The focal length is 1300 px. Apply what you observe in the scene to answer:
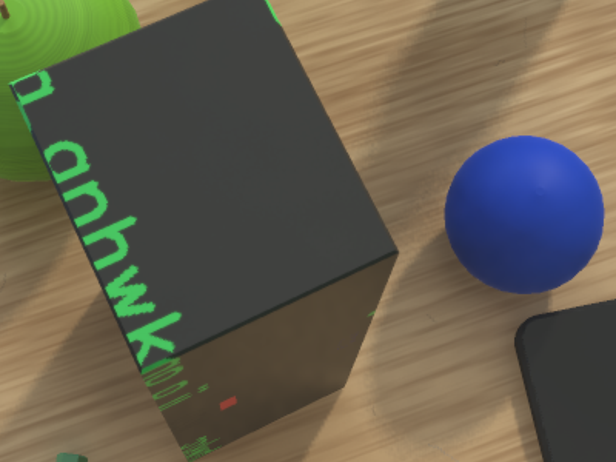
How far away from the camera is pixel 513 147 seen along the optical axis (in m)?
0.45

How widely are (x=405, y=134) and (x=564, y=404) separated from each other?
0.388 ft

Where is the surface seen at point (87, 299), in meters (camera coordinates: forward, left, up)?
(0.478, 0.081, -0.025)

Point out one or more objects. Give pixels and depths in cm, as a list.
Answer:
- ball [524, 214]: 43.5 cm
- box [214, 213]: 28.5 cm

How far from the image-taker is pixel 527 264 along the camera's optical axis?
44.0 centimetres

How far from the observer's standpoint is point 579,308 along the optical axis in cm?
47.6

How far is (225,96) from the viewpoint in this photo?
29.3 cm

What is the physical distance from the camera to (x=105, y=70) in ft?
0.96

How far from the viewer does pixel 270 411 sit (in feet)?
1.43

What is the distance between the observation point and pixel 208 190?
0.940 feet

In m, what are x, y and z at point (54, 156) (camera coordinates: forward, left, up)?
(0.287, 0.056, 0.016)

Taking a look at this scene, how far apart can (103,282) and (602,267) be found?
0.26 m

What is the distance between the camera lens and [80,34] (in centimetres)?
42.8
